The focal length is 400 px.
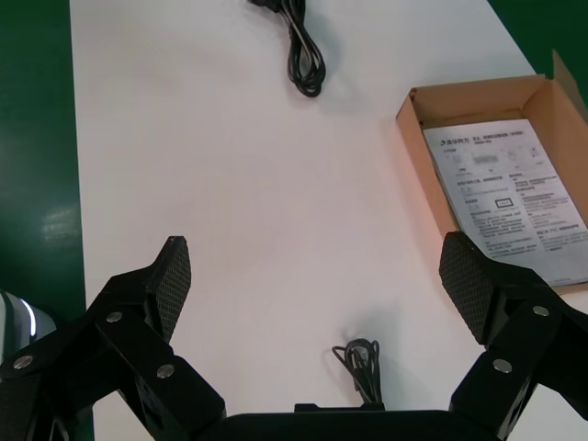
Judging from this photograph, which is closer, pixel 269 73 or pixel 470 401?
pixel 470 401

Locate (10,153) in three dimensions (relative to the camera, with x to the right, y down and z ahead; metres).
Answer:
(-0.845, -0.198, 1.174)

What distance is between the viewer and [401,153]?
463 mm

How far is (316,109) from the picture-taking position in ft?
1.562

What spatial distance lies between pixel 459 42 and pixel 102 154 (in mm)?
489

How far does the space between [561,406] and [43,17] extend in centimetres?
180.0

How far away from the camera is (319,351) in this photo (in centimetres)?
36.0

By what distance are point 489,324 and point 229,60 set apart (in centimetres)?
46.1

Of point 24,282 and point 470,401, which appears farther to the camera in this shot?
point 24,282

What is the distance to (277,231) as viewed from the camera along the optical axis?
1.325ft

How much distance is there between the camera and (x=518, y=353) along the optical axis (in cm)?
8.3

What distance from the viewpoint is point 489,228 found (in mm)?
427

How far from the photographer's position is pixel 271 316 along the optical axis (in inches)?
14.50

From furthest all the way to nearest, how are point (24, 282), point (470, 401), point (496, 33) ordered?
point (24, 282), point (496, 33), point (470, 401)

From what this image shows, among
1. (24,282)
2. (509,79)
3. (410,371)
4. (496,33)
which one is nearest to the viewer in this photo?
(410,371)

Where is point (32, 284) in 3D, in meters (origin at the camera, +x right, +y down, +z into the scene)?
(-0.683, 0.167, 1.028)

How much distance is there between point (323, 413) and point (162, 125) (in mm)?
427

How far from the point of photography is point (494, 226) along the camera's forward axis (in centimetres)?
42.9

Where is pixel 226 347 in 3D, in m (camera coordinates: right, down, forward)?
(-0.060, 0.113, 0.352)

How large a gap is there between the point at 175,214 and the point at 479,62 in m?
0.450

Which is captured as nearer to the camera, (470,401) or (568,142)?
(470,401)

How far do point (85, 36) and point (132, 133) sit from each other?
0.162 m

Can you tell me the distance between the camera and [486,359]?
81 millimetres
